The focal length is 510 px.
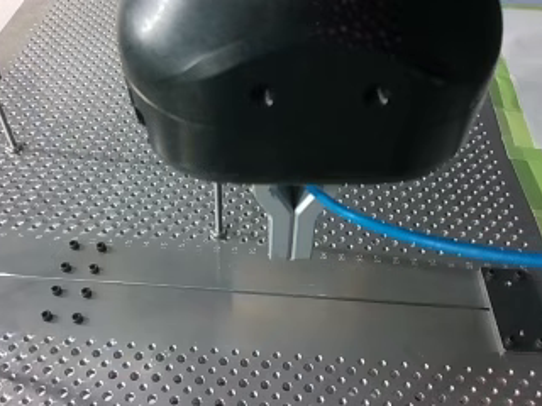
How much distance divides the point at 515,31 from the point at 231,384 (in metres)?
0.837

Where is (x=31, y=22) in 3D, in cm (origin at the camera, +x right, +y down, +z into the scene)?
(-41.3, -31.1, 88.6)

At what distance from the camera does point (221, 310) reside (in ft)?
1.719

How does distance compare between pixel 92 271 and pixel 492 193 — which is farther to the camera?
pixel 492 193

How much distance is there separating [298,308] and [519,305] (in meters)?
0.229

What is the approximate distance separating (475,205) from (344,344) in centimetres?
26.3

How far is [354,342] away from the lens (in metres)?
0.506

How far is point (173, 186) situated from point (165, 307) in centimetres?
17.1

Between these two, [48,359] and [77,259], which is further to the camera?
[77,259]

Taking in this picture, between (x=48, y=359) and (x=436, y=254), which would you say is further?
(x=436, y=254)

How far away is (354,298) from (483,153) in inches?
12.20

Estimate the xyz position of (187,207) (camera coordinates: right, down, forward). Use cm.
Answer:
(-10.1, 0.5, 61.7)

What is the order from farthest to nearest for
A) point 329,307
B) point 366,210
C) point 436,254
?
1. point 366,210
2. point 436,254
3. point 329,307

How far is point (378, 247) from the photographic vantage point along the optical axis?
0.590 metres

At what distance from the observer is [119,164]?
2.157 feet

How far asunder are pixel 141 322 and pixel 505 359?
0.358 meters

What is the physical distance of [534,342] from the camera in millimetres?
518

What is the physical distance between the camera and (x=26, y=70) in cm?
79.0

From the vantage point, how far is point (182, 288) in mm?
540

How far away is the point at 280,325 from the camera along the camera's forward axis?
0.515 meters

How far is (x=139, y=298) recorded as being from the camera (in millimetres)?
527

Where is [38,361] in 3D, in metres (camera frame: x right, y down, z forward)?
(-0.218, 0.148, 0.472)

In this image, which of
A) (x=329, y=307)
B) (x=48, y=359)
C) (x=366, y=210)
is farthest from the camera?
(x=366, y=210)
